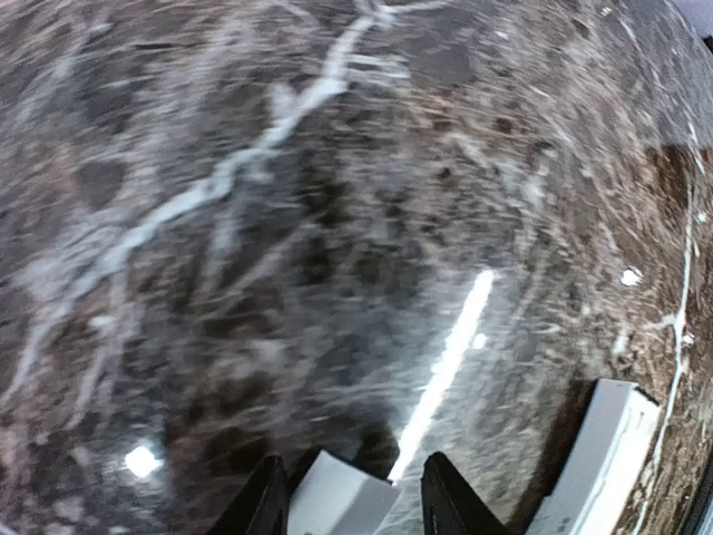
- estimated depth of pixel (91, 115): 92mm
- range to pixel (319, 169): 109mm
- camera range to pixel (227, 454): 93mm
